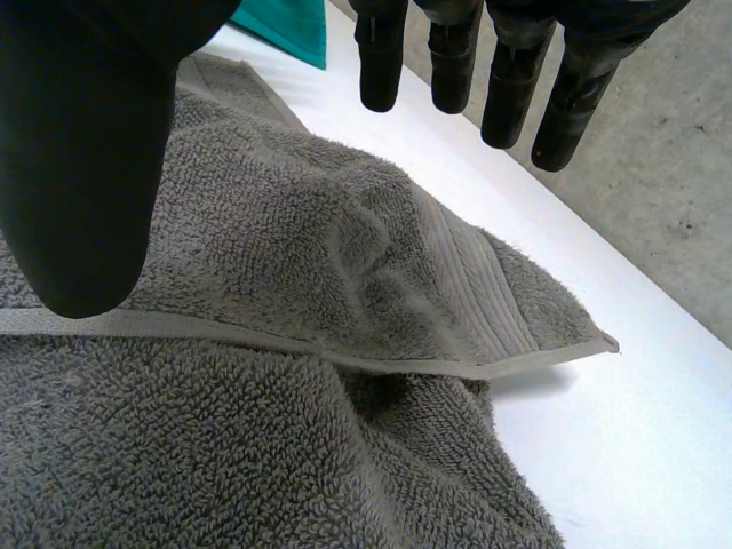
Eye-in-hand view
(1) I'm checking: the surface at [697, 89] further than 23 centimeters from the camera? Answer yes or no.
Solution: yes
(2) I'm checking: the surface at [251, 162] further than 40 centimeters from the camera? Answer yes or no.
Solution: no
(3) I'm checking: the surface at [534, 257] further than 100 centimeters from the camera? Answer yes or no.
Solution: no
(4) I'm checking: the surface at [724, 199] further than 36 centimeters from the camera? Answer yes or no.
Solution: yes
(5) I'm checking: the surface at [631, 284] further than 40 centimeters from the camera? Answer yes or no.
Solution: yes
